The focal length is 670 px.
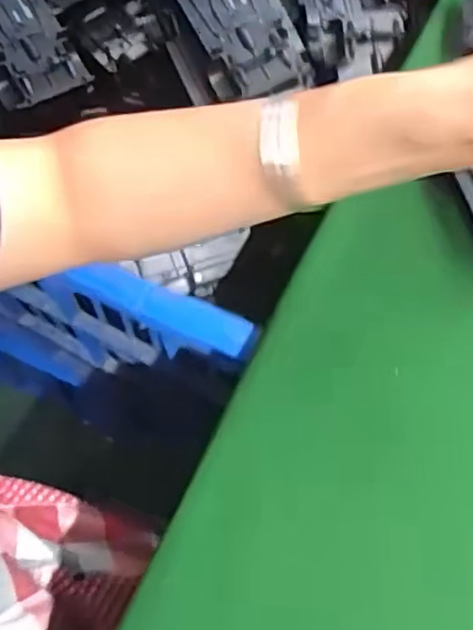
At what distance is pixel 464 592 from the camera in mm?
367

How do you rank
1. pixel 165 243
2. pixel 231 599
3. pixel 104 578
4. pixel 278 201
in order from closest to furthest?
pixel 278 201 → pixel 165 243 → pixel 231 599 → pixel 104 578

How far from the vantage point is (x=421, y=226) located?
1.346ft

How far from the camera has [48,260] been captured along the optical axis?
357mm

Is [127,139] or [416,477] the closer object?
[127,139]

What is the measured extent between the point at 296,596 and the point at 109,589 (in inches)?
6.58

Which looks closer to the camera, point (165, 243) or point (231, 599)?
point (165, 243)

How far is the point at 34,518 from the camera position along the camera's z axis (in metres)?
0.505

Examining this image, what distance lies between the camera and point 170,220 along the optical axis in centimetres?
34.0

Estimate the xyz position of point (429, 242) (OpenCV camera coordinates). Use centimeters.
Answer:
(11.7, -4.5, 40.8)

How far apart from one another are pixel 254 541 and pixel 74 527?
17.4cm

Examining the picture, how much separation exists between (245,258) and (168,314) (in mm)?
149

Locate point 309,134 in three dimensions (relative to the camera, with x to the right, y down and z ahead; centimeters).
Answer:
(3.3, -8.3, 29.9)

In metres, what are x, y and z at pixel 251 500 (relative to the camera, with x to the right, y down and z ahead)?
(0.008, 0.104, 0.397)

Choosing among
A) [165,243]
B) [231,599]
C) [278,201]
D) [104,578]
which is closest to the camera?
[278,201]

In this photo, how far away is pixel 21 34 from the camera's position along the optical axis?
53.7cm

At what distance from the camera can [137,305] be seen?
43.8 cm

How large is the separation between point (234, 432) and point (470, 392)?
13.2 cm

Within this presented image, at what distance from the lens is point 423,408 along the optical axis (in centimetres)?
38.1

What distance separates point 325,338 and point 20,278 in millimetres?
173

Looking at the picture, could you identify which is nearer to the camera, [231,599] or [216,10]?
[231,599]

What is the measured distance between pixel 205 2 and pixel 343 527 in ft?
1.373

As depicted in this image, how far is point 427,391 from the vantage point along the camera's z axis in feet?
1.246
